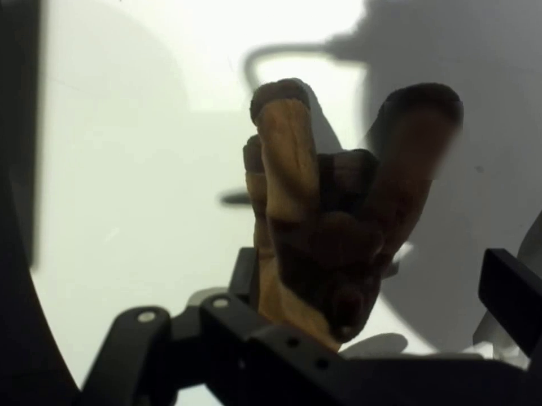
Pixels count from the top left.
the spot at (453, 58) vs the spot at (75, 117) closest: the spot at (453, 58)
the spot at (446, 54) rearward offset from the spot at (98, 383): 11.2 cm
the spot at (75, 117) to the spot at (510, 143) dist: 25.0 cm
